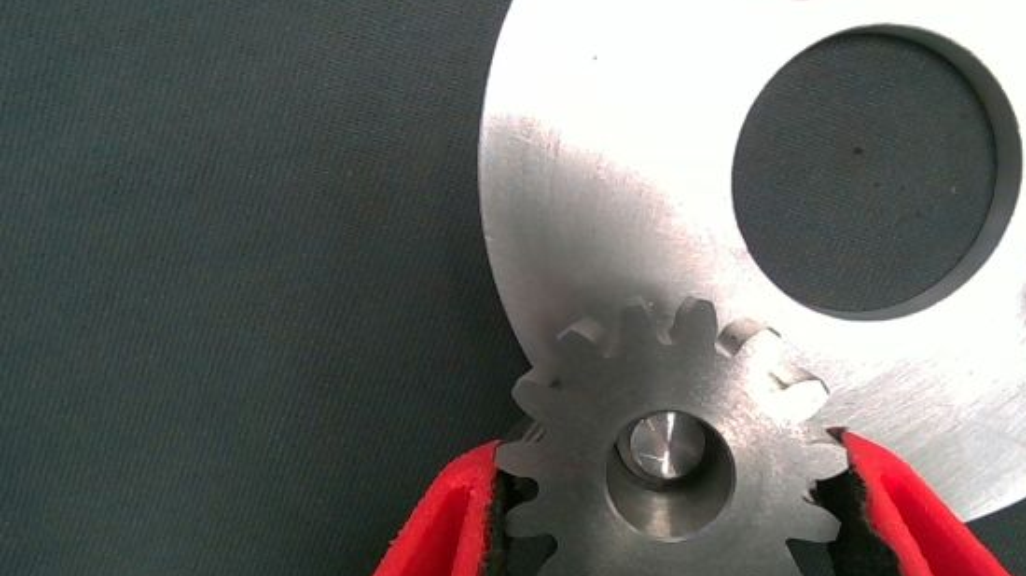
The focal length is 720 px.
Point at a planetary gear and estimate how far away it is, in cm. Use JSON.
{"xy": [674, 459], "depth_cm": 9.5}
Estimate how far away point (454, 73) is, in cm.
13.0
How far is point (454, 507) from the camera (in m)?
0.081
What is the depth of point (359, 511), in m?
0.146
